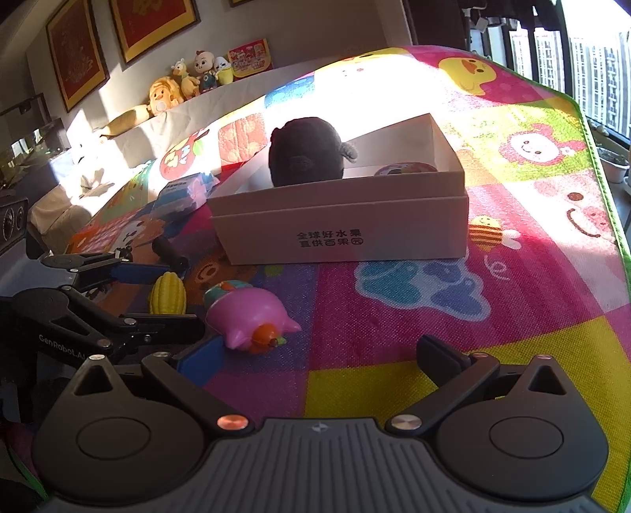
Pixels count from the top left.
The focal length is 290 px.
(1) Say the depth of the cardboard box at (339, 233). In cm, please. A rough figure will do. Answer in JSON.
Solution: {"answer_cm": 21}
(2) distance camera the spot at (147, 112)
In cm, please. A rough figure will do. Answer in JSON.
Solution: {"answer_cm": 154}
(3) In three-dimensional space, how far apart are the spot at (147, 112) and the cardboard box at (339, 233), in cm? A rough figure will do. Answer in JSON.
Solution: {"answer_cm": 204}
